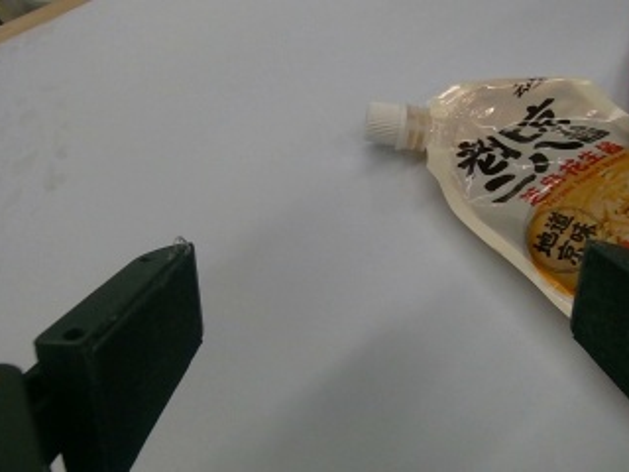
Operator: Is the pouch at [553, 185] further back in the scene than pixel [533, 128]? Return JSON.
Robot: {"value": false}
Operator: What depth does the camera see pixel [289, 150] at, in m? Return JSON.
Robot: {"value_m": 0.209}
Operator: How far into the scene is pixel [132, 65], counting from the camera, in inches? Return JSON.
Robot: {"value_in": 11.0}
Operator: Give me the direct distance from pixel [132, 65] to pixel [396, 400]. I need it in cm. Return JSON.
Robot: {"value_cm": 25.9}
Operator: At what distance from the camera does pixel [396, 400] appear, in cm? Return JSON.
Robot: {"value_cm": 13.6}
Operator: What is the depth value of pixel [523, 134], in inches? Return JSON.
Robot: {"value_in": 7.1}
